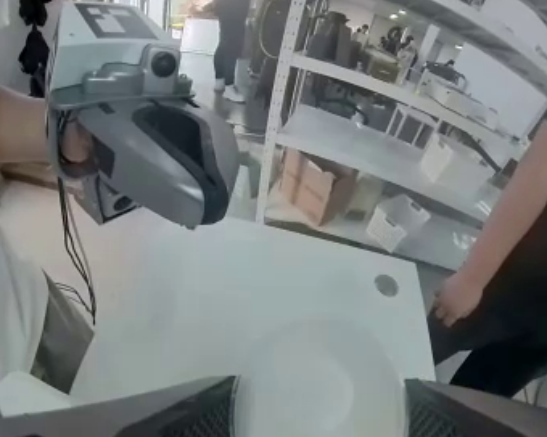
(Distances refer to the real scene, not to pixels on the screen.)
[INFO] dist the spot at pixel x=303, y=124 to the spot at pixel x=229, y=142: 1.28 m
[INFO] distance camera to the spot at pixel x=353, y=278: 0.49 m
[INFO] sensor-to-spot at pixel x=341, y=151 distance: 1.19 m
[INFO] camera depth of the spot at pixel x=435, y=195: 1.13 m
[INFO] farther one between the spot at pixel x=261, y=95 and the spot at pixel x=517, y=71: the spot at pixel x=261, y=95
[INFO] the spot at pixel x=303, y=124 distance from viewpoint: 1.34 m
